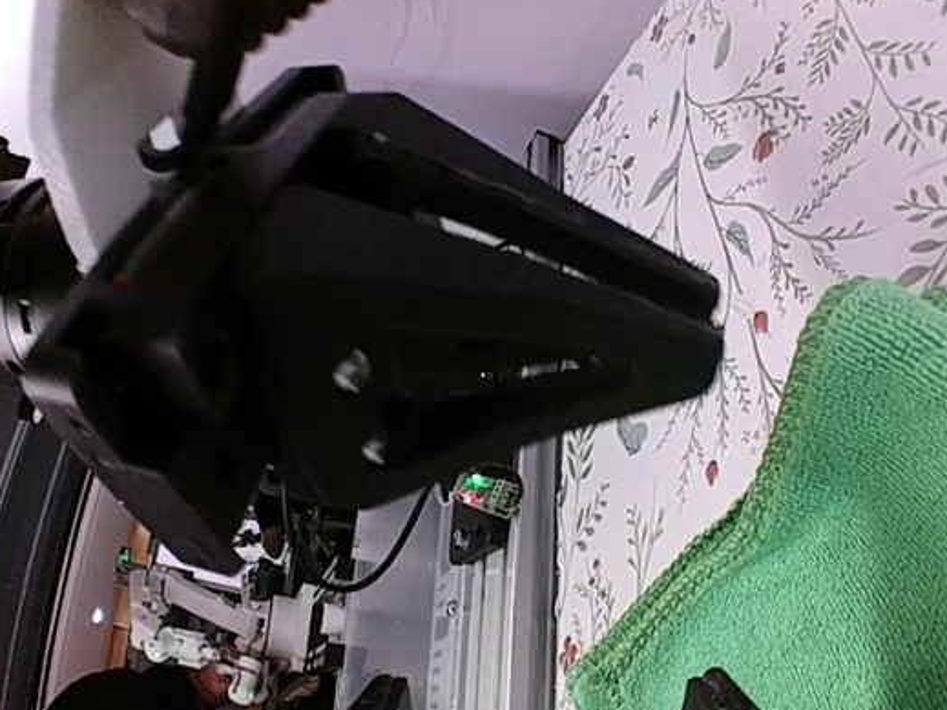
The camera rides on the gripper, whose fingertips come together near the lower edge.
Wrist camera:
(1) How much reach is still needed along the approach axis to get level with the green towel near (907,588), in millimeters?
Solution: Close to 7 mm.
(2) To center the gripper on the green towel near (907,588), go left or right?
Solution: I'd say right.
